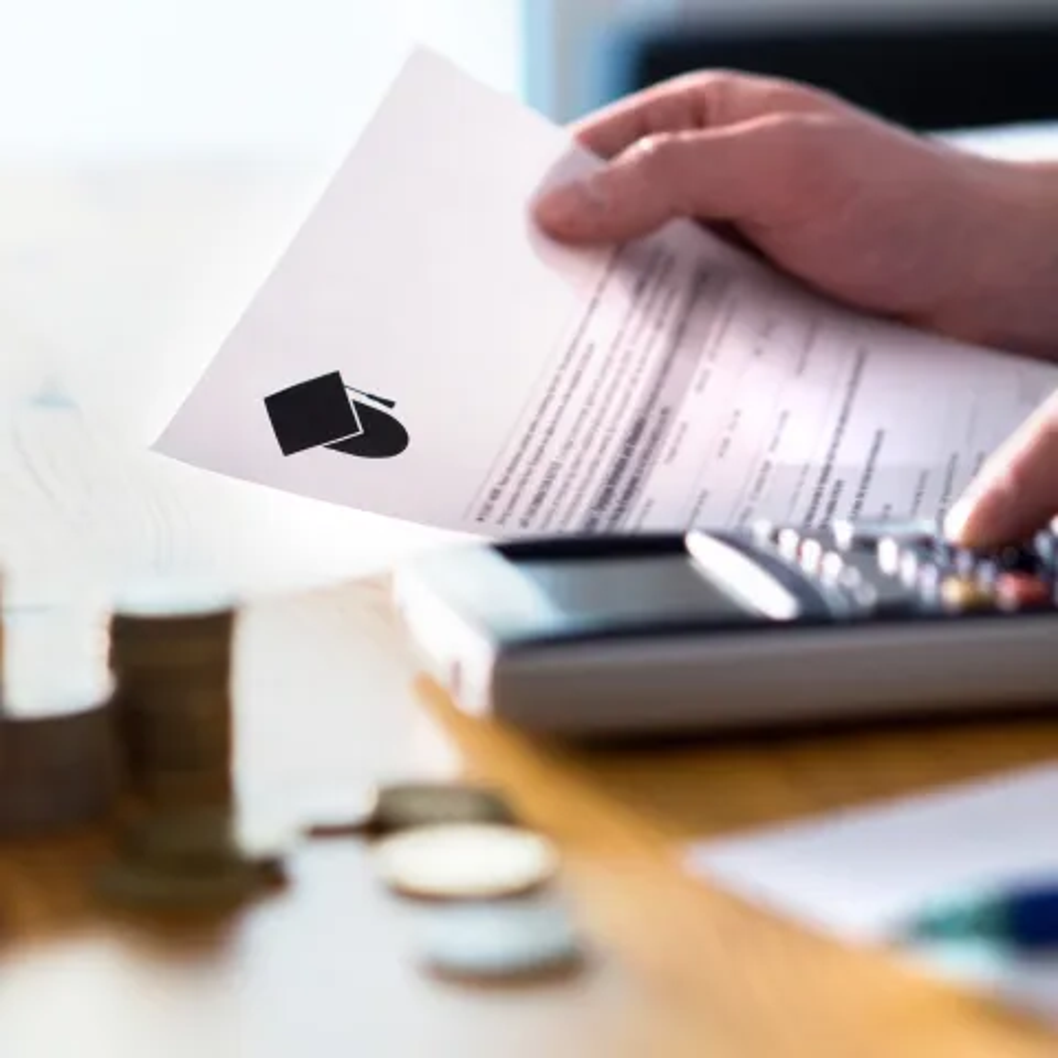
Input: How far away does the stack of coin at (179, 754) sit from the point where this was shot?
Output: 46.0 cm.
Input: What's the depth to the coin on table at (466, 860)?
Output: 42.3 cm.
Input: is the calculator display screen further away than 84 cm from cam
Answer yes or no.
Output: No.
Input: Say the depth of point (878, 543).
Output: 53.4 cm.
